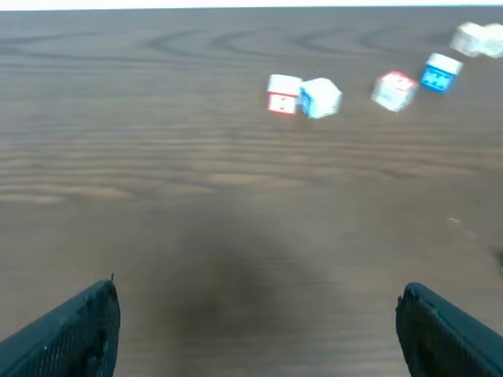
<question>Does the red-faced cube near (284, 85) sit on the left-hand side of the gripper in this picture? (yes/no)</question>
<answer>No</answer>
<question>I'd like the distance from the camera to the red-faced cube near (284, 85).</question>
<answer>Approx. 41.3 cm</answer>
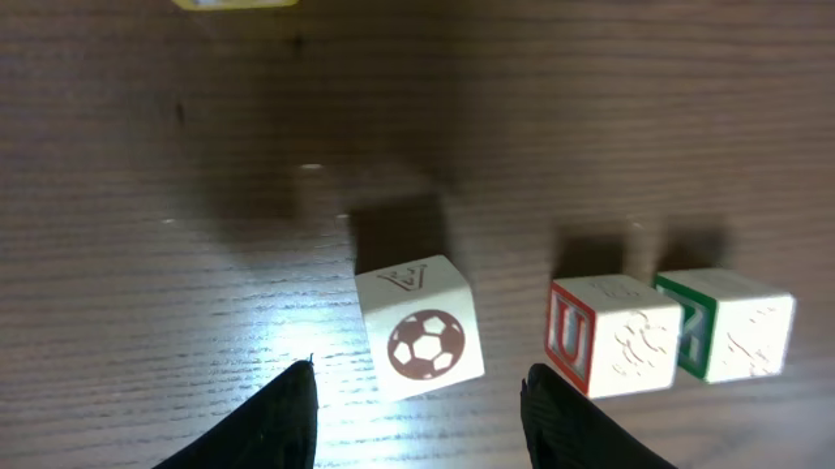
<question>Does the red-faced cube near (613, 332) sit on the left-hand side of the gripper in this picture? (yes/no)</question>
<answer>No</answer>
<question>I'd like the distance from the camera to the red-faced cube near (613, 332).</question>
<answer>Approx. 12.9 cm</answer>
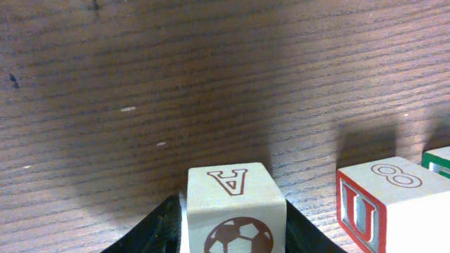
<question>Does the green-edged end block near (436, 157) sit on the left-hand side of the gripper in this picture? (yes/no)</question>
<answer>No</answer>
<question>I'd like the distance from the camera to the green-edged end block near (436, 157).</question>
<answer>Approx. 10.1 cm</answer>
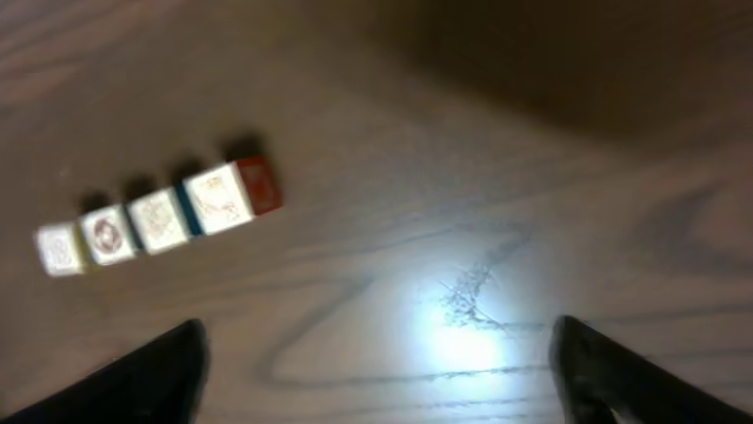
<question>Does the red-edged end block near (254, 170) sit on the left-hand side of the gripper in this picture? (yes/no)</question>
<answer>Yes</answer>
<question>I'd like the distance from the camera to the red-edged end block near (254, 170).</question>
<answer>Approx. 19.9 cm</answer>
